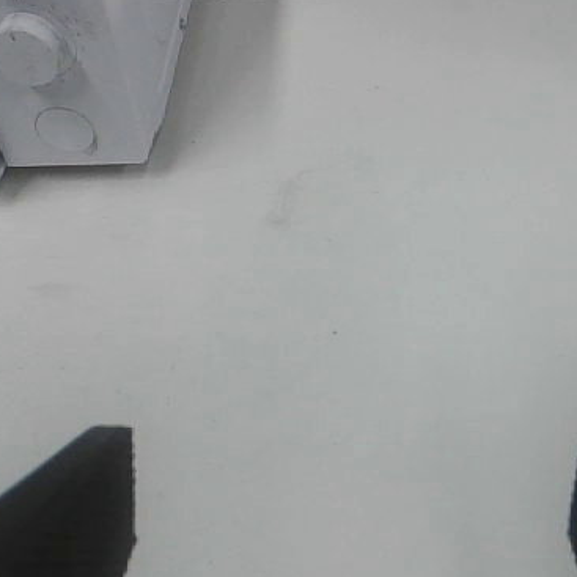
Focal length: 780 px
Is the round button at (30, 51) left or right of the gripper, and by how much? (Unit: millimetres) 171 millimetres left
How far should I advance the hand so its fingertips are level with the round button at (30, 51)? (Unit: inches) About 14.0 inches
